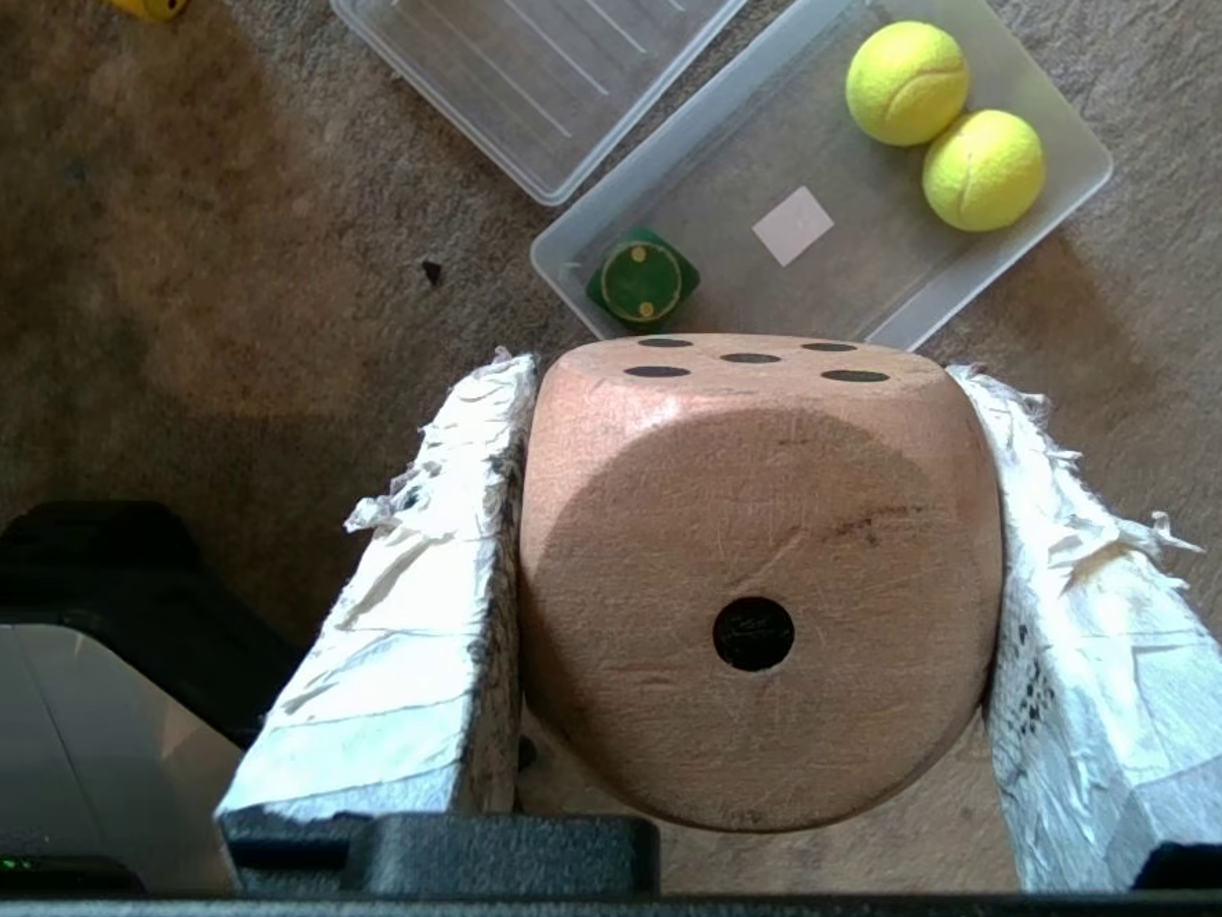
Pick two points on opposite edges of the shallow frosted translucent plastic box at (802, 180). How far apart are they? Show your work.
Physical span ≈ 20.4 cm
Edges: (712, 79), (937, 329)
Apparent span = √((937 - 712)² + (329 - 79)²) = 336 px
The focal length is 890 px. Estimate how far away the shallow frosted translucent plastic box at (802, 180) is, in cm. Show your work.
Distance = focal length × physical span / apparent span = 890 × 20.4 / 336 = 54.0 cm
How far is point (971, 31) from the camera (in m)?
0.488
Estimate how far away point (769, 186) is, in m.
0.552
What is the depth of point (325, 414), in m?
0.578
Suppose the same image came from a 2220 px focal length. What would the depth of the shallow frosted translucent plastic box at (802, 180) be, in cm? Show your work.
Distance = focal length × physical span / apparent span = 2220 × 20.4 / 336 = 134.8 cm
